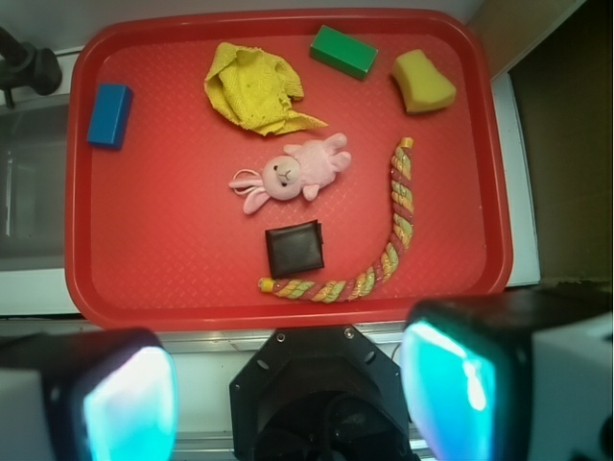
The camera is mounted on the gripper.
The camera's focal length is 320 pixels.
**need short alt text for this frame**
A wrist camera view of assorted small items, including a pink plush bunny, seen from above with a gripper at the bottom edge.

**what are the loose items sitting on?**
They're on a red tray with a raised rim.

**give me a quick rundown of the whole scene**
A red tray holds a blue block, a green block, a crumpled yellow cloth, a yellow sponge, a pink plush bunny, a dark square item that looks like a wallet, and a twisted rope-like piece in red and yellow. Part of a sink and a faucet show at the left, and the gripper is at the bottom with bright bluish light on its fingers.

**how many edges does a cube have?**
A cube has 12 edges.

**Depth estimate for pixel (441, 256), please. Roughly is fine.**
28 centimetres

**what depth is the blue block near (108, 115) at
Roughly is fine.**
28 centimetres

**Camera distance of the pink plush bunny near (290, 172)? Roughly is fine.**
26 centimetres

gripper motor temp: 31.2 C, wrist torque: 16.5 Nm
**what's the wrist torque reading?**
The wrist torque is 16.5 Nm.

